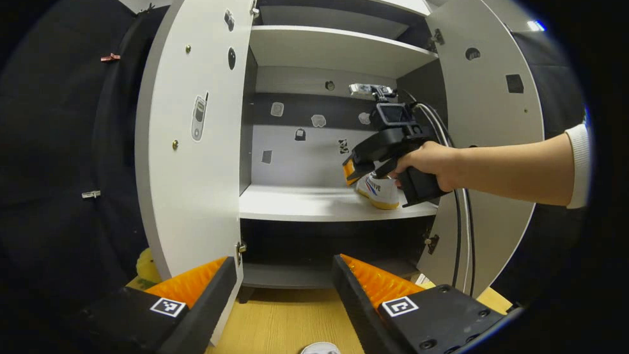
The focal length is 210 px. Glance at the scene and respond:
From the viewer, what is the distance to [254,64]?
19.55 inches

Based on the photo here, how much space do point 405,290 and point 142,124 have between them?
20.3 cm

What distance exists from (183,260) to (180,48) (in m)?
0.217

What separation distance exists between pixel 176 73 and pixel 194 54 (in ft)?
0.133

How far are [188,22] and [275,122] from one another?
50.5 cm

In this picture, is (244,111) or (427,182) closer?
(427,182)

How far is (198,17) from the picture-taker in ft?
0.372

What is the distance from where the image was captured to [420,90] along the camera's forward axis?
1.680 ft

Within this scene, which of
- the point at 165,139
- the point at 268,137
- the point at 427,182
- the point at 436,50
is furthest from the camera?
the point at 268,137

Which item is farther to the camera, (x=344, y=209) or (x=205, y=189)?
(x=344, y=209)

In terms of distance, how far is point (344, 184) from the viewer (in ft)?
2.239

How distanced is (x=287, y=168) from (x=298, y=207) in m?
0.239

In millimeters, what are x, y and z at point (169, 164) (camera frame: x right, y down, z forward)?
(-112, -9, 129)

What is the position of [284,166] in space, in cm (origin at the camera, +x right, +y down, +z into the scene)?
(-9.5, -3.9, 63.9)

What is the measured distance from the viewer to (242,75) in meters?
0.317

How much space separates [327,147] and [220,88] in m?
0.459

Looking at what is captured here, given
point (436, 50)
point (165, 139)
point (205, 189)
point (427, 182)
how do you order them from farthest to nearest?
point (436, 50)
point (427, 182)
point (205, 189)
point (165, 139)

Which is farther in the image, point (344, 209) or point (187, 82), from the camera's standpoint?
point (344, 209)

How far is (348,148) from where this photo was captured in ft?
2.171

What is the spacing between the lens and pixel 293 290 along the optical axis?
52.3cm

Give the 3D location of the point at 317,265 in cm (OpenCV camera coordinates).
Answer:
(1.5, 26.2, 48.7)

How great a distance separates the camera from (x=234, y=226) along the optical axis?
0.338 metres

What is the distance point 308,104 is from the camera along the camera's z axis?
2.002ft
